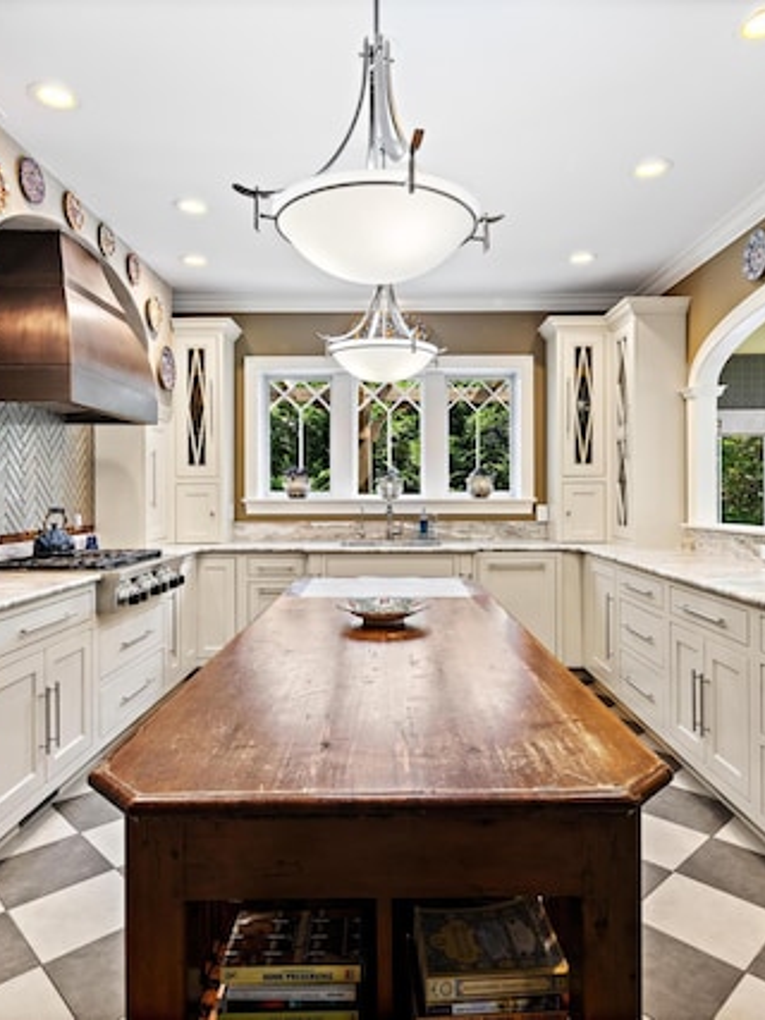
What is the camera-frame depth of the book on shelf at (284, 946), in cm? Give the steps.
Edges: (223, 949), (366, 946)
Actual size across the view ≈ 22.7 cm
Size in pixels = sqrt((366 - 223)^2 + (949 - 946)^2) = 143 px
Focal length ≈ 700 px
Depth = focal length * actual size / size in pixels = 700 * 22.7 / 143 = 111.1 cm
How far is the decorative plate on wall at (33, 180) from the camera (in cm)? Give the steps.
Edges: (28, 156), (35, 205)
Actual size across the view ≈ 21.0 cm
Size in pixels = sqrt((35 - 28)^2 + (205 - 156)^2) = 49 px
Depth = focal length * actual size / size in pixels = 700 * 21.0 / 49 = 300.0 cm
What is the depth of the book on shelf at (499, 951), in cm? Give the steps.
Edges: (415, 961), (568, 961)
Actual size across the view ≈ 24.2 cm
Size in pixels = 568 - 415 = 153 px
Depth = focal length * actual size / size in pixels = 700 * 24.2 / 153 = 110.7 cm
